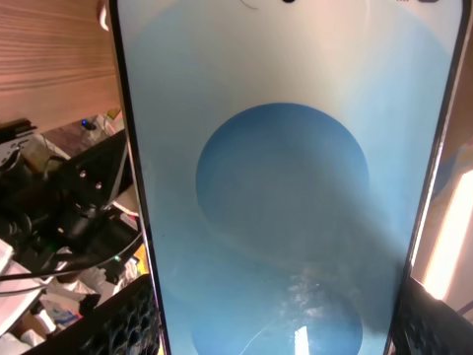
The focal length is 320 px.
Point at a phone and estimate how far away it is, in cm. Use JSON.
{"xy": [287, 93], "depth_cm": 6.8}
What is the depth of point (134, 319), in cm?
8.0
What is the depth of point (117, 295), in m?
0.077
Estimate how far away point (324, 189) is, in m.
0.077
